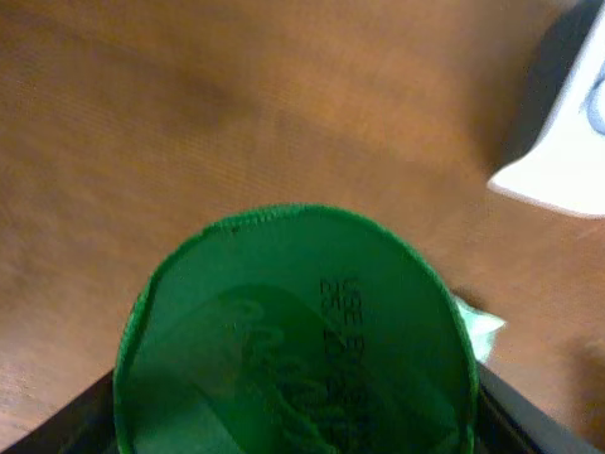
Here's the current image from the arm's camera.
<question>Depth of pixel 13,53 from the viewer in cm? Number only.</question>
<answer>25.5</answer>
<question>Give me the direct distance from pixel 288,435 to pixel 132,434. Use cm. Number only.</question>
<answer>2.7</answer>
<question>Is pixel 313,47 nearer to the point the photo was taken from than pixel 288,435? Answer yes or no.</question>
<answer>no</answer>
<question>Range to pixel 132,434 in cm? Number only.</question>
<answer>6.9</answer>
